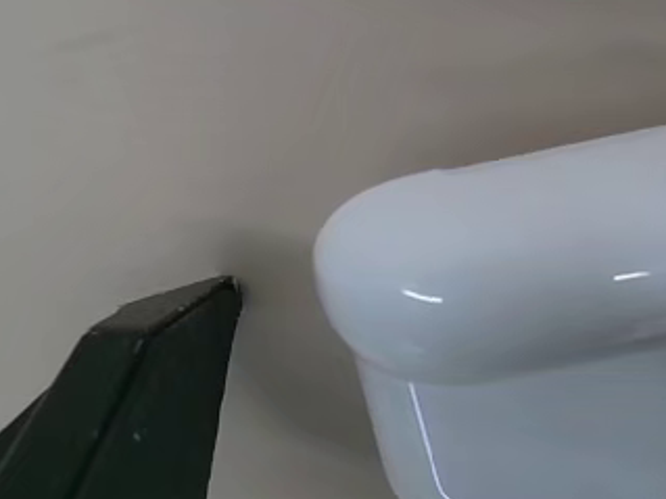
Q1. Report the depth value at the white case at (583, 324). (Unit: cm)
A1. About 7 centimeters.

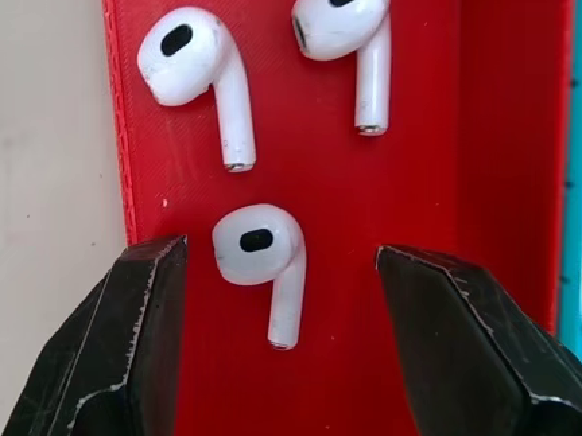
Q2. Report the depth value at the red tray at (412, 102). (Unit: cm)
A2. About 12 centimeters.

